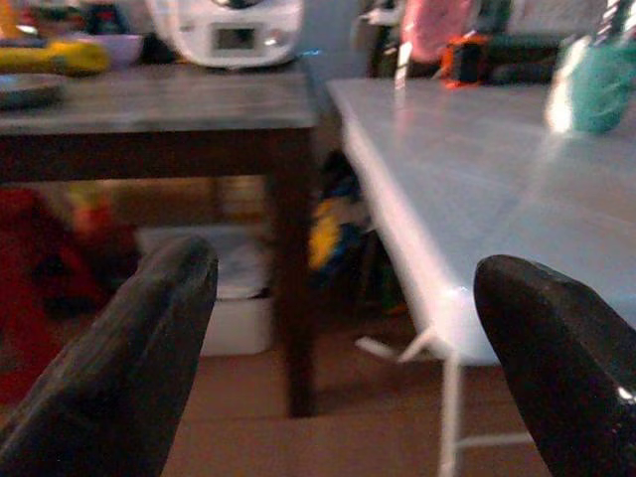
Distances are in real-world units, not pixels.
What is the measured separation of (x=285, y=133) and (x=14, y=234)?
650 millimetres

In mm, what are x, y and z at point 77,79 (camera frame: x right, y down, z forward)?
(-495, -319, 809)

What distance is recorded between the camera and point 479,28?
2.742ft

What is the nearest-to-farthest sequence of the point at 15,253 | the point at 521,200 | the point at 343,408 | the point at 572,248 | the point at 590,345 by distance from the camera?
the point at 590,345
the point at 572,248
the point at 521,200
the point at 15,253
the point at 343,408

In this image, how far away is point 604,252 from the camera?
0.238 metres

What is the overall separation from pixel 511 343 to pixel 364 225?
834 millimetres

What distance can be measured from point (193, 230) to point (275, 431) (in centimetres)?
56.0

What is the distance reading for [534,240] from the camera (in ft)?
0.820

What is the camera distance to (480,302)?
0.327 ft

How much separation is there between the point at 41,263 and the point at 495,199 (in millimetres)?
962

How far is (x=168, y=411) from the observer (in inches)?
2.82

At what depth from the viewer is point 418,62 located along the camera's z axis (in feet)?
2.666

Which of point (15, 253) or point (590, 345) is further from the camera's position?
point (15, 253)

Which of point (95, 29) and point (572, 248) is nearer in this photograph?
point (572, 248)

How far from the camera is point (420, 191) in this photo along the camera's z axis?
31.7 cm

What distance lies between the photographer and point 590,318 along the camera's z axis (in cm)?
6.8

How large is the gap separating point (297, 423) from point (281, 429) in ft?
0.125

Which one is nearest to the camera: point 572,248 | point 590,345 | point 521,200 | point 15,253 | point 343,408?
point 590,345

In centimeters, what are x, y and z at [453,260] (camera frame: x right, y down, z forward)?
(7.5, 1.4, 22.7)

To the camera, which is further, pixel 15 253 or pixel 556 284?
pixel 15 253

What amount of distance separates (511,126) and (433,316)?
37.6cm

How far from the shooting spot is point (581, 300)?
0.234 feet

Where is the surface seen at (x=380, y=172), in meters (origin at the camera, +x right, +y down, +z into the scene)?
(0.052, -0.058, 0.361)
